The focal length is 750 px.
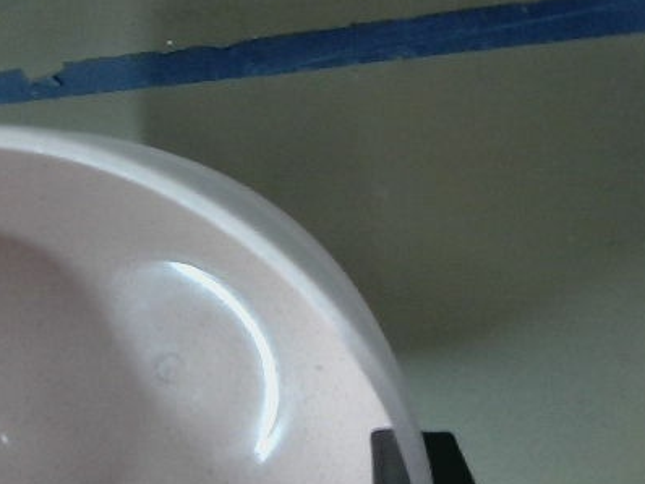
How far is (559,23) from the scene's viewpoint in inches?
6.49

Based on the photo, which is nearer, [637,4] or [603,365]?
[637,4]

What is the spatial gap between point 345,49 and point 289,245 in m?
0.055

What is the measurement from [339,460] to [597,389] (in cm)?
7.1

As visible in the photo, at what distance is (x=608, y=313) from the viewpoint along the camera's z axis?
0.621 feet

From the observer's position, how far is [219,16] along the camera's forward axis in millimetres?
197

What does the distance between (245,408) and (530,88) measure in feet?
0.377

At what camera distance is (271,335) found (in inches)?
8.04

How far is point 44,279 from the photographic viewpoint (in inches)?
8.26

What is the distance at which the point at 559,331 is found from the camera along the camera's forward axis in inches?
7.74

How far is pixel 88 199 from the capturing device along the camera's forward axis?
0.629 ft

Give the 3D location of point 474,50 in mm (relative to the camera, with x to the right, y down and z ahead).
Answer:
(36, -46, 175)

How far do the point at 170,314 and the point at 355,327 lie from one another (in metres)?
0.079

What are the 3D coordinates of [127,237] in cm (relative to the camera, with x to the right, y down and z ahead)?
(-5.2, -0.1, 20.4)

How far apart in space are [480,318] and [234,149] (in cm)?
8.3

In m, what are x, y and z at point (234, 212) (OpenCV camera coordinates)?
(-0.019, -0.006, 0.166)

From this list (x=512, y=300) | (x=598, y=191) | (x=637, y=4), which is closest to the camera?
(x=637, y=4)

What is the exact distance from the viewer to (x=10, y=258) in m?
0.204

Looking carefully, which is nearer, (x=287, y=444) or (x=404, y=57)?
(x=404, y=57)

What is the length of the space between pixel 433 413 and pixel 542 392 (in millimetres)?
34

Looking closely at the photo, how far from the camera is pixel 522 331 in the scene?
0.659ft

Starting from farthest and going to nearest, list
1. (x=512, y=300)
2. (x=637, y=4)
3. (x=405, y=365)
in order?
(x=405, y=365) > (x=512, y=300) > (x=637, y=4)

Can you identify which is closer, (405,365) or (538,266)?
(538,266)
